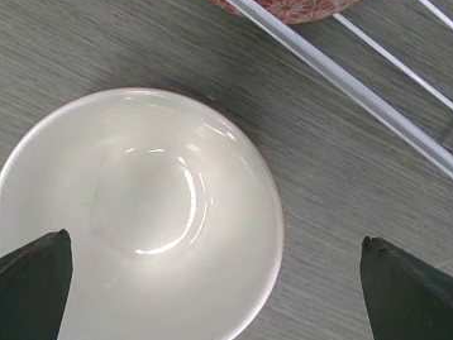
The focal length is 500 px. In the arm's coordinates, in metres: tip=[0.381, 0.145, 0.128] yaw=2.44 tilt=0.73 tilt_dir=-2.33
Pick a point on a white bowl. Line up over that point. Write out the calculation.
White bowl: pixel (161, 190)
Spot straight below the gripper: (206, 194)
Offset right in the picture ≈ -0.023 m
Offset up in the picture ≈ 0.000 m
Picture right, in the arm's axes = (cos(yaw), sin(yaw)) = (cos(2.44), sin(2.44)) = (-0.764, 0.645)
Picture up, in the arm's axes = (-sin(yaw), cos(yaw)) = (-0.645, -0.764)
Move = offset right * picture right + offset up * picture up = -0.023 * (-0.764, 0.645) + 0.000 * (-0.645, -0.764) = (0.018, -0.015) m
New position = tip + move = (0.381, 0.145) + (0.018, -0.015) = (0.399, 0.130) m
Length of the move = sqrt(0.018^2 + (-0.015)^2) = 0.023 m
Lined up to begin with (within 0.02 m)? 0.023 >= 0.02, so no
